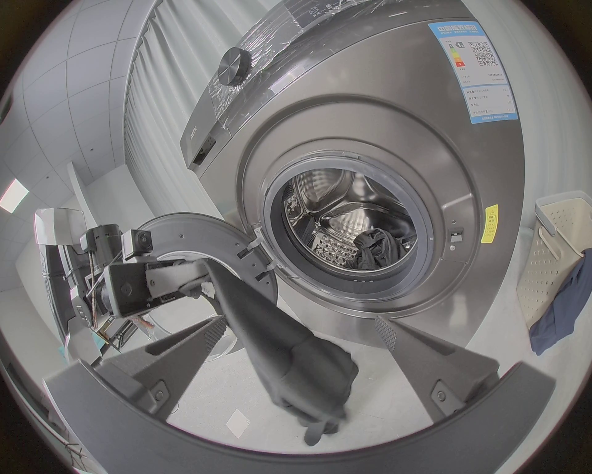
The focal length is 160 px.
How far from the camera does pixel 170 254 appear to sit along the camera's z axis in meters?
0.308

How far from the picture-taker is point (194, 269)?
0.124 meters

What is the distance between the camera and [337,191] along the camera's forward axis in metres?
0.522

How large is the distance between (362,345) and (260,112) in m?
0.706

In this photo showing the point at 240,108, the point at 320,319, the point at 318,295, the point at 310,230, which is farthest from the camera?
the point at 310,230

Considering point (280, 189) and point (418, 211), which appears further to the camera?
point (280, 189)

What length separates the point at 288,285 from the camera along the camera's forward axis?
0.465 metres

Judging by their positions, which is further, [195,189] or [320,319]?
[195,189]

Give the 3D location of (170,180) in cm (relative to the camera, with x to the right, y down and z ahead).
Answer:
(-150.2, -67.1, 154.1)

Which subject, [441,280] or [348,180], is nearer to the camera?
[441,280]

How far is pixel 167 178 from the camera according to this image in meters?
1.557

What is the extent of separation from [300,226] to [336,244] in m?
0.161

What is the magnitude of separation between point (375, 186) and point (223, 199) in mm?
427

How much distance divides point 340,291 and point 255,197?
28.9cm

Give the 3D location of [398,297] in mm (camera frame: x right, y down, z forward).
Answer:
(208, 124, 280)

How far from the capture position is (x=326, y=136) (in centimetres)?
18.3

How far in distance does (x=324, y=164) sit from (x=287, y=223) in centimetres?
22.9

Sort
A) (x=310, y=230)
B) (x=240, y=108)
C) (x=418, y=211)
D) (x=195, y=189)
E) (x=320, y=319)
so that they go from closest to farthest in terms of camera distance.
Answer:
1. (x=418, y=211)
2. (x=240, y=108)
3. (x=320, y=319)
4. (x=310, y=230)
5. (x=195, y=189)

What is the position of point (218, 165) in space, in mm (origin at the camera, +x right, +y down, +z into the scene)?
(-164, -149, 301)

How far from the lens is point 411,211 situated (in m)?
0.177

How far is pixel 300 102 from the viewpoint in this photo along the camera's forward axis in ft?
0.523

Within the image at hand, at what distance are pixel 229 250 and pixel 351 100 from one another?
1.161 feet

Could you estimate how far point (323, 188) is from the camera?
549mm
